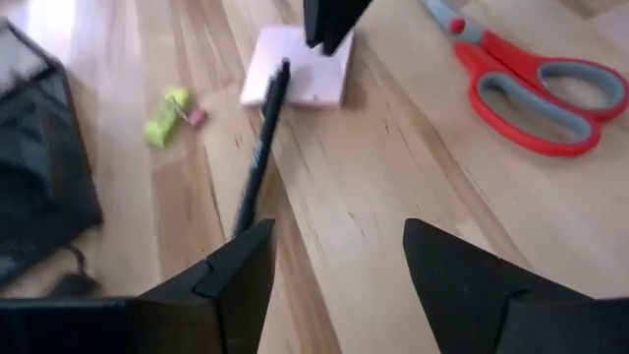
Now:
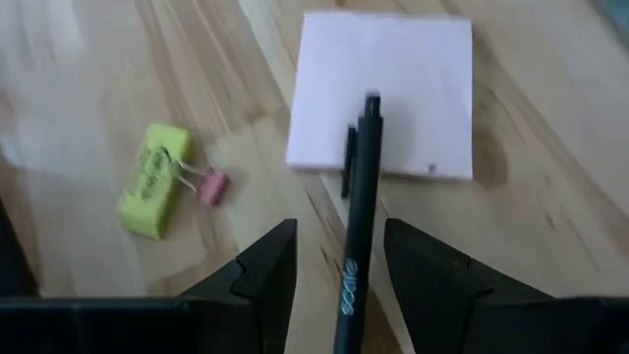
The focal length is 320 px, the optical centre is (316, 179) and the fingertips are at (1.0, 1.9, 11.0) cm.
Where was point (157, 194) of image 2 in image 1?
[166, 122]
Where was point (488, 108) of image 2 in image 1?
[361, 72]
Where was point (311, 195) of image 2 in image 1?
[251, 121]
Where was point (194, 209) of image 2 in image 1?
[185, 132]
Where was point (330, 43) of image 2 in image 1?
[273, 41]
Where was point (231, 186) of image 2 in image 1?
[207, 118]
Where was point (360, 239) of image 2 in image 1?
[266, 128]
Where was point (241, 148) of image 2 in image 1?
[217, 99]
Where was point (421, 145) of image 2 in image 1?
[313, 87]
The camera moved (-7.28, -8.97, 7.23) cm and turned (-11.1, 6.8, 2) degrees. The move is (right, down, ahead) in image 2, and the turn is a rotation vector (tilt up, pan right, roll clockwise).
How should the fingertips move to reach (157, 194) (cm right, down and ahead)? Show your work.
Same point in image 1: (166, 122)
Lens distortion: small
Without the rotation = (166, 122) rotated by (11.1, -6.8, -2) degrees = (103, 55)
Parallax in y = 55 - 194 = -139 px
Pixels from centre = 55 - 179 = -124 px
Depth = (focal length · move down - pixels from centre · move ahead) / parallax = (320 · (-8.97) - (-124) · 7.23) / (-139) = (-2870.4 - (-896.52)) / (-139) = -1973.88 / (-139) = 14.2 cm
Right of the camera = (x - centre x) · depth / focal length = (157 - 316) · 14.2 / 320 = -7.1 cm
Down from the camera = (y - centre y) · depth / focal length = (194 - 179) · 14.2 / 320 = 0.7 cm
From the fingertips = (right, down, depth) - fingertips = (-7.1, 0.7, 14.2) - (1.0, 1.9, 11.0) = (-8.1, -1.2, 3.2) cm
Would closing now pinch that exact spot? no
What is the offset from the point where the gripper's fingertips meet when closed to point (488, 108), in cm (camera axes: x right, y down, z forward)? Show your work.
Same point in image 1: (361, 72)
Lens distortion: small
Without the rotation = (361, 72) rotated by (11.1, -6.8, -2) degrees = (320, -2)
Parallax in x = 320 - 488 = -168 px
Pixels from centre = 320 - 316 = 4 px
Depth = (focal length · move right - pixels from centre · move ahead) / parallax = (320 · (-7.28) - 4 · 7.23) / (-168) = (-2329.6 - 28.92) / (-168) = -2358.52 / (-168) = 14.0 cm
Right of the camera = (x - centre x) · depth / focal length = (488 - 316) · 14.0 / 320 = 7.5 cm
Down from the camera = (y - centre y) · depth / focal length = (108 - 179) · 14.0 / 320 = -3.1 cm
From the fingertips = (right, down, depth) - fingertips = (7.5, -3.1, 14.0) - (1.0, 1.9, 11.0) = (6.5, -5.0, 3.0) cm
Would closing now pinch that exact spot? no
